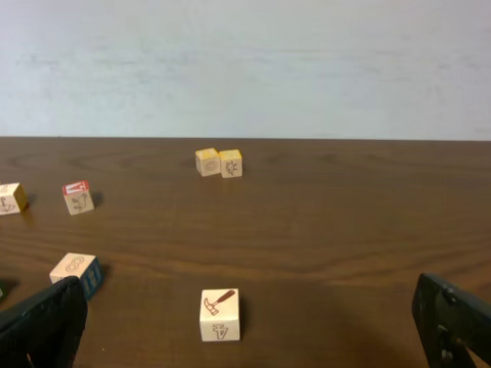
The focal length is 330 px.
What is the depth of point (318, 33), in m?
0.509
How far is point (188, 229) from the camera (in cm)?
38.5
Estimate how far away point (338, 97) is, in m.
0.556
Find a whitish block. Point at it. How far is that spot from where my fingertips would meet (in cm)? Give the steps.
Where the fingertips would meet: pixel (241, 304), depth: about 9.5 cm
Whitish block: pixel (7, 198), depth: about 40.8 cm
Ahead = object depth - fingertip depth = 40.8 - 9.5 = 31.3 cm
Right of the fingertips: about -29.1 cm
Down from the fingertips: about -1.5 cm
Total distance = sqrt(ahead^2 + right^2 + down^2) = sqrt(31.3^2 + (-29.1)^2 + (-1.5)^2) = 42.8 cm
